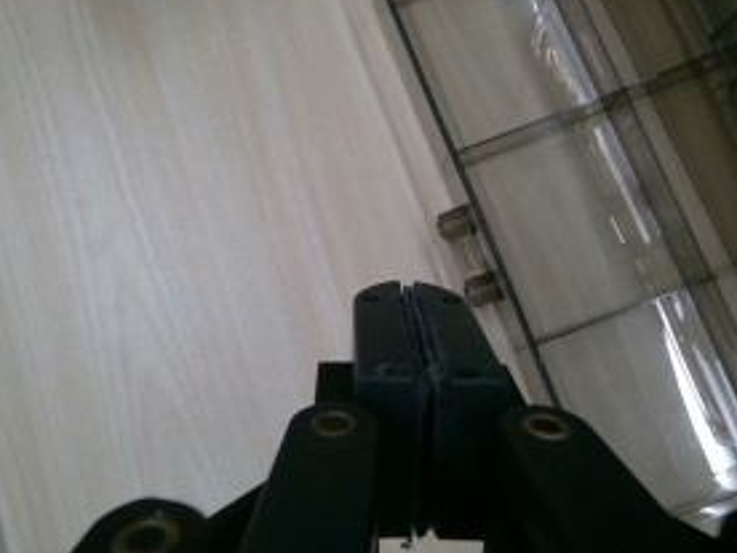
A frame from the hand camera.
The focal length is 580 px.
Can you tell how far the knobs at (455, 223) is from the camera? Answer: 20.2 centimetres
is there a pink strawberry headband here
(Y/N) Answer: N
